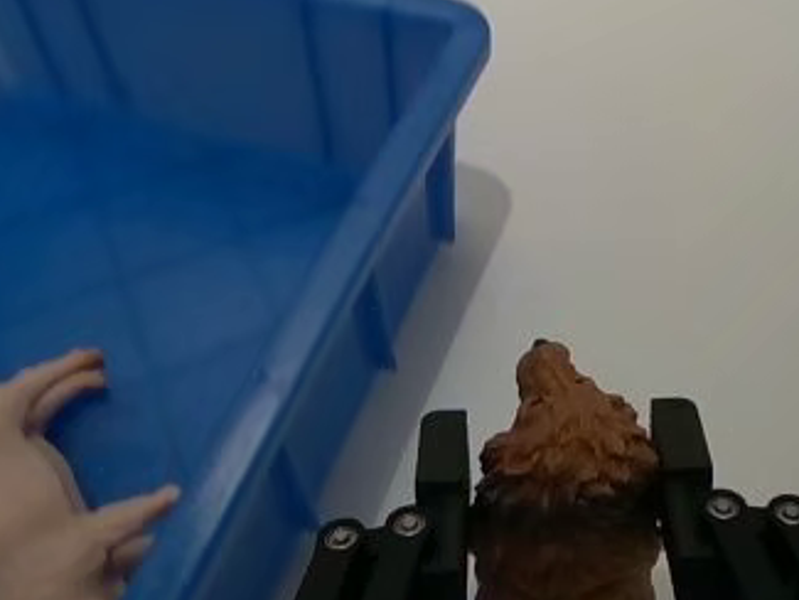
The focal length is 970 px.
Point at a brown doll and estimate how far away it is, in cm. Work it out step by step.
Position in the image: (566, 542)
Opposite edges: (478, 495), (650, 495)
Size in the image = 650 - 478 = 172 px
True size ≈ 2.8 cm
Depth = focal length · true size / size in the image = 970 · 2.8 / 172 = 15.8 cm
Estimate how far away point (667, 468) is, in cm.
15.7
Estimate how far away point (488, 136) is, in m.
0.324
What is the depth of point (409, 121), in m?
0.228
